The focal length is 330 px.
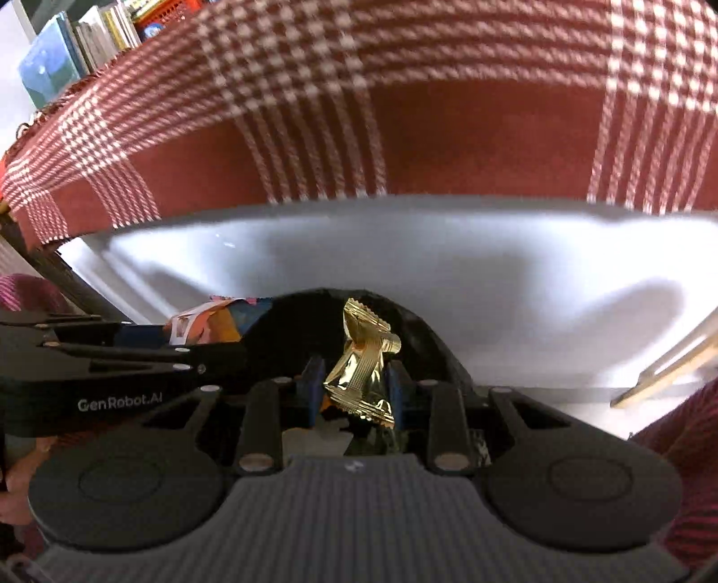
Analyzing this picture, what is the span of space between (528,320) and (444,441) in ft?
1.11

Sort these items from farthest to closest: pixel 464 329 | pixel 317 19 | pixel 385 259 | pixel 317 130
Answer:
1. pixel 464 329
2. pixel 385 259
3. pixel 317 130
4. pixel 317 19

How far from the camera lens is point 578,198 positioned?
152 mm

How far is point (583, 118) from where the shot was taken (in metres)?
0.12

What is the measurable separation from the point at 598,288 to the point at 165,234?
511mm

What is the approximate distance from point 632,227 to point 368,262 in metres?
0.26

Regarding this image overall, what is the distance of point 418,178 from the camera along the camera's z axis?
0.18 meters

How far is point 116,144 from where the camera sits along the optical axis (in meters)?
0.20

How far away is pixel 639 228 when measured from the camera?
0.20 meters

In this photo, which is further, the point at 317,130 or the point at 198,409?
the point at 317,130

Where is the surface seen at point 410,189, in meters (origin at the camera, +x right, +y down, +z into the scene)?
(0.031, -0.056, 0.183)

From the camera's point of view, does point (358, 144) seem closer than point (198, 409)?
No

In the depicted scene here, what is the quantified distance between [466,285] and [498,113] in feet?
0.71

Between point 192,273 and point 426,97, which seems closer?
point 426,97

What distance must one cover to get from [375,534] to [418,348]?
0.873ft

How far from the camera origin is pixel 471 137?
146 millimetres

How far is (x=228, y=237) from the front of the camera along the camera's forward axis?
360mm

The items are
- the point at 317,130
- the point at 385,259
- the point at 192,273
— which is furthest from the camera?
the point at 192,273

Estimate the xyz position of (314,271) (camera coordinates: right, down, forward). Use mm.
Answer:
(-46, -17, 375)

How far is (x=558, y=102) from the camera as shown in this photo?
0.11m

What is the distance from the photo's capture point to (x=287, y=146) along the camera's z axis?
0.592 feet

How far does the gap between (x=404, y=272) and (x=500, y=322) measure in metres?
0.14

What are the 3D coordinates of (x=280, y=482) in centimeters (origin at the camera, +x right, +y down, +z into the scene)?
(-1.3, 3.4, 5.0)
